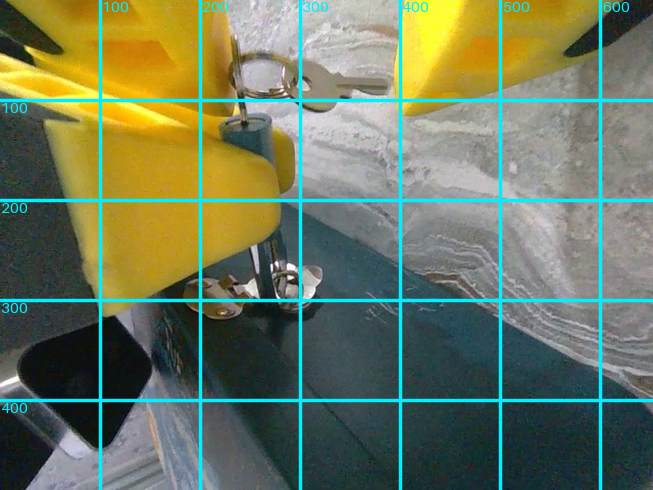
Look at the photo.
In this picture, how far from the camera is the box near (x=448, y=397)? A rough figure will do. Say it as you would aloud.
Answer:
Three inches
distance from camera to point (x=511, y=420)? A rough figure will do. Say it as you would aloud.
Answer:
Three inches
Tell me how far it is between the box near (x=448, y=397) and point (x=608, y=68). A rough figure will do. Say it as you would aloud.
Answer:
Three inches
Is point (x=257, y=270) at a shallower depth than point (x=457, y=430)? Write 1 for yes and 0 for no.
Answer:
0
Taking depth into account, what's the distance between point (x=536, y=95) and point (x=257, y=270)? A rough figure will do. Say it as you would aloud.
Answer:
Three inches
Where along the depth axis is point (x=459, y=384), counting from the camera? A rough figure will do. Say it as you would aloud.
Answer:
Three inches
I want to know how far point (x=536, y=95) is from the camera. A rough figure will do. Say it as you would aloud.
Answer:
Four inches
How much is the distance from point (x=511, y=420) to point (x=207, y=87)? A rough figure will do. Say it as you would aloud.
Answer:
Three inches
